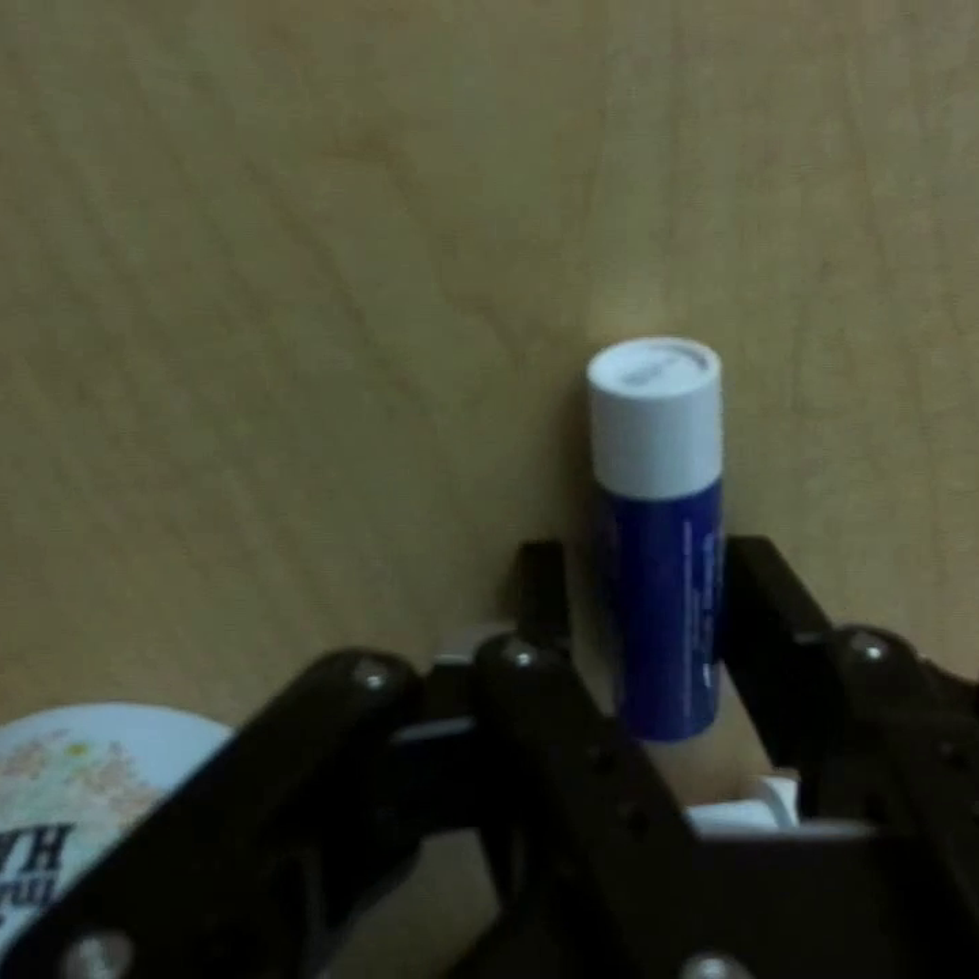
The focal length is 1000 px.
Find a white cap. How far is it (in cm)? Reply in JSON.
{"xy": [654, 371], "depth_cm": 14.5}
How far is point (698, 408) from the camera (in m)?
0.14
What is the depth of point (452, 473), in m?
0.16
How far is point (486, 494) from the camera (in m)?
0.16
